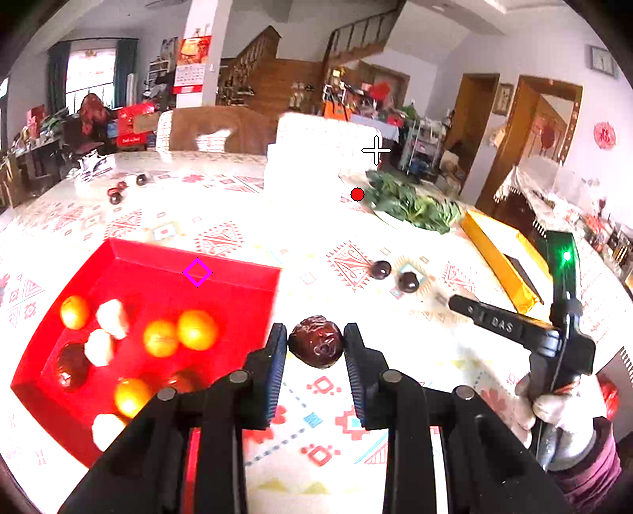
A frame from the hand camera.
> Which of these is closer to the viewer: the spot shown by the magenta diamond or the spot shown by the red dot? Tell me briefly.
the spot shown by the magenta diamond
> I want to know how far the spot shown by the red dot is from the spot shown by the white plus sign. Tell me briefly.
Roughly 48.3 cm in a straight line.
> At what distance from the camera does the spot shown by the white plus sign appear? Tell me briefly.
It's 87.3 cm away.
